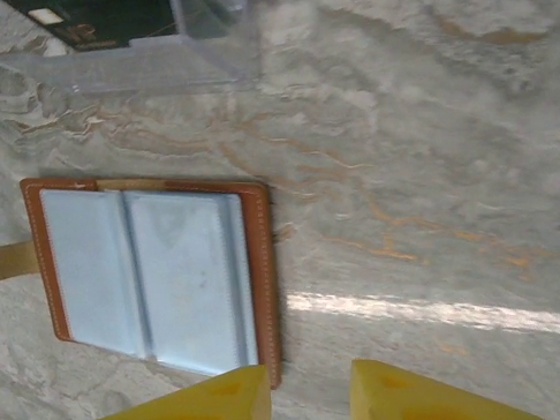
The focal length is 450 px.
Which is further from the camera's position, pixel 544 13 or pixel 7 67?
pixel 7 67

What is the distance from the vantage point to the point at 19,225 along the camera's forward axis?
11.52 inches

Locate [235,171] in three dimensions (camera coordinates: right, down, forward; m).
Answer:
(-0.020, -0.018, 0.210)

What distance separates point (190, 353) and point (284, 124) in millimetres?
131

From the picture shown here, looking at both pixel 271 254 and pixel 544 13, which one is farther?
pixel 271 254

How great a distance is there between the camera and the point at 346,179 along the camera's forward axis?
0.611 feet

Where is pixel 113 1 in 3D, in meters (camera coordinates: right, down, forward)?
(-0.064, -0.080, 0.176)

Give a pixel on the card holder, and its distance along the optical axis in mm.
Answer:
(149, 276), 238 mm

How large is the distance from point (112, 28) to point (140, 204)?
8.2 centimetres

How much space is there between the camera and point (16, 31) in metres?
0.246

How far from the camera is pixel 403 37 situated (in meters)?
0.162

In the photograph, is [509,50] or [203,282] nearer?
[509,50]

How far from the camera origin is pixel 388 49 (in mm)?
165

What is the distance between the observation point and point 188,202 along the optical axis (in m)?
0.212

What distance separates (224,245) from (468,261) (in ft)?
0.347

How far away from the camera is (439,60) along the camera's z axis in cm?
15.8

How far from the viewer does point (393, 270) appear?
0.616 ft

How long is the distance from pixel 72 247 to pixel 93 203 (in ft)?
0.115
